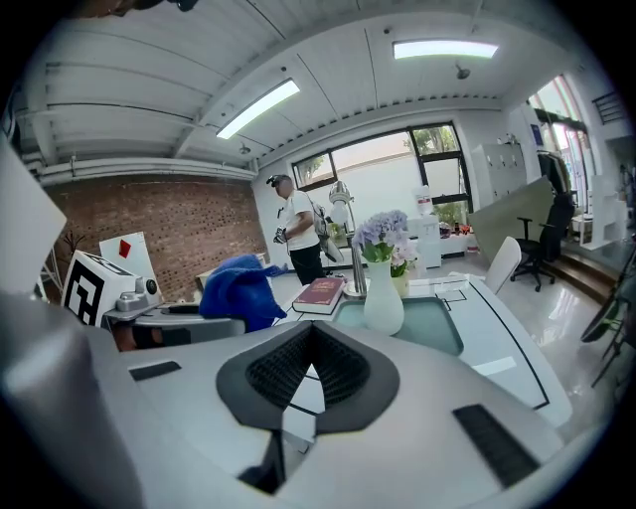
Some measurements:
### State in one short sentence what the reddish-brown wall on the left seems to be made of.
The wall seems to be made of brick.

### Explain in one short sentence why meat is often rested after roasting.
Resting lets the juices redistribute so the meat stays moist when it is cut.

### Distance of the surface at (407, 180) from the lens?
Approximately 2.43 metres

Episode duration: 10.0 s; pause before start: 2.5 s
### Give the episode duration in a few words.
10.0 s

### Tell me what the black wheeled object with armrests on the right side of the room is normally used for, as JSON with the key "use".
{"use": "sitting on"}

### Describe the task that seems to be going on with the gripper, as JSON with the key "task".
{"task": "the open gripper is facing a table with objects on it, but it isn't holding anything and the exact task is unclear"}

